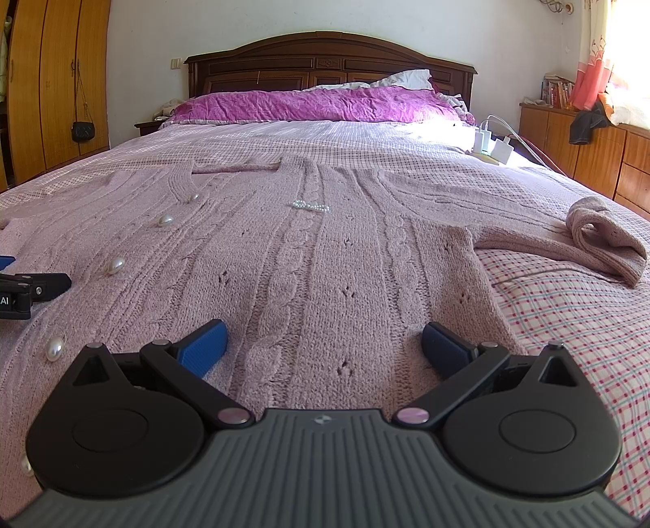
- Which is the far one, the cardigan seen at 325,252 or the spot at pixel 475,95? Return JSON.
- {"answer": "spot at pixel 475,95"}
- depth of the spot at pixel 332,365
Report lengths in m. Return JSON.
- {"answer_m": 0.116}
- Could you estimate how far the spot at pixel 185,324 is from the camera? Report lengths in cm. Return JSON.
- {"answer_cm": 12.8}
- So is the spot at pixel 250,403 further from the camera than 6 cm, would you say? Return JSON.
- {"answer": true}
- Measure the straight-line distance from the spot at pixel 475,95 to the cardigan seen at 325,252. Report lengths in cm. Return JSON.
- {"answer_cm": 236.6}
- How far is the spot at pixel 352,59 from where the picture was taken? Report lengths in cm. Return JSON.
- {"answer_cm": 178.9}
